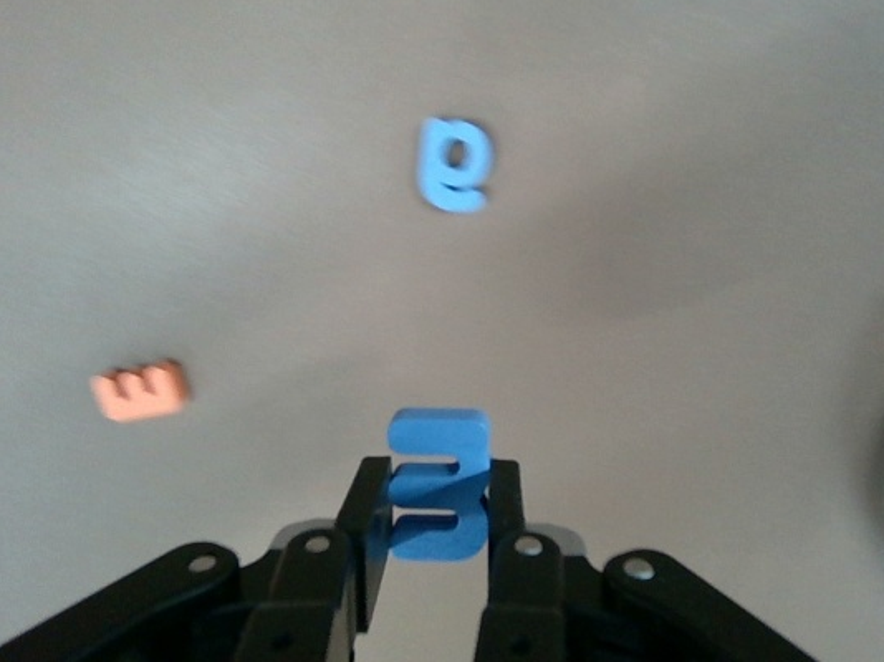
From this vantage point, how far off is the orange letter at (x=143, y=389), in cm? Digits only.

26.2

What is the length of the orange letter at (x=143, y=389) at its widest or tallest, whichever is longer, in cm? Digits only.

3.8

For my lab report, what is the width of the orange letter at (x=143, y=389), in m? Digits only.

0.023

